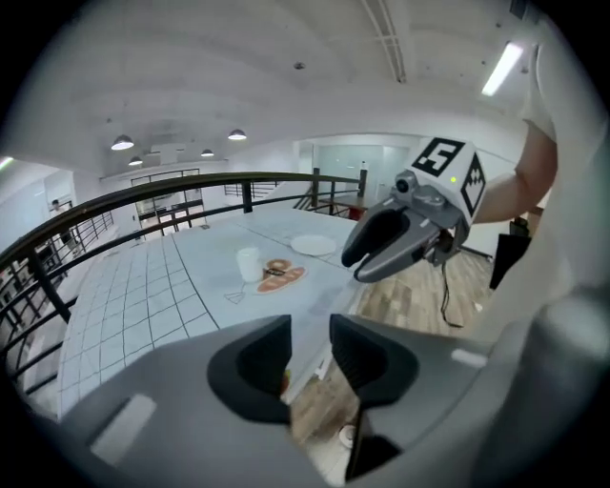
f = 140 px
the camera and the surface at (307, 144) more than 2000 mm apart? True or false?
true
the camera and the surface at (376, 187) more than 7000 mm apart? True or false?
false
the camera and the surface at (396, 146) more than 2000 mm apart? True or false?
true
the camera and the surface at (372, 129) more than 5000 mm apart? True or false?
false
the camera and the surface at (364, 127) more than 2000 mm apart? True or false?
true
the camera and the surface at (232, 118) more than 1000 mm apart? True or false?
true
